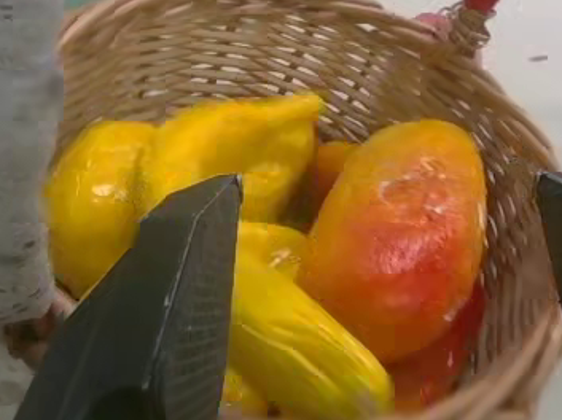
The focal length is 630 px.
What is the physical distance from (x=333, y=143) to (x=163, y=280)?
199 millimetres

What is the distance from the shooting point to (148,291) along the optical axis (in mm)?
71

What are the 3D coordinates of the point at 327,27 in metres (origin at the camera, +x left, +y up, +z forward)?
(-0.021, 0.082, 0.276)

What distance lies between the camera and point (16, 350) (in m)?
0.13

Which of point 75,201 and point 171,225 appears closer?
point 171,225

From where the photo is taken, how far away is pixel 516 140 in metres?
0.23

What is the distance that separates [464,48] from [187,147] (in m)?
0.11

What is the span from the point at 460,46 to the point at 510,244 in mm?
76

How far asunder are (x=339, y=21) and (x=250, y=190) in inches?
3.65

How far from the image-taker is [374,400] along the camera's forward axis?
0.17 meters

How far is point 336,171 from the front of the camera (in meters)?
0.25

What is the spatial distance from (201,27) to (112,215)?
0.10 metres

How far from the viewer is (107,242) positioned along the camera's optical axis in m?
0.21

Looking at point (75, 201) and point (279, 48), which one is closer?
point (75, 201)

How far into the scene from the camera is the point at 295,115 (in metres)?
0.24

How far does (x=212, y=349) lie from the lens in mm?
86

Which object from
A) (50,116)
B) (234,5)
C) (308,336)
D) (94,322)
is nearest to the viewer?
(94,322)

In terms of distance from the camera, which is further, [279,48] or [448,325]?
[279,48]

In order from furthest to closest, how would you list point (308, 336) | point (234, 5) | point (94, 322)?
point (234, 5) > point (308, 336) > point (94, 322)

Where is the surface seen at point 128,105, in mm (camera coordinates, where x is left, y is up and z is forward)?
(63, 43, 260)

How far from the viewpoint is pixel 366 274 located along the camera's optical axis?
20.2cm

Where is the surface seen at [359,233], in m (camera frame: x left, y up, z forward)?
(-0.026, -0.007, 0.210)

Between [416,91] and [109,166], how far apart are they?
0.13 metres
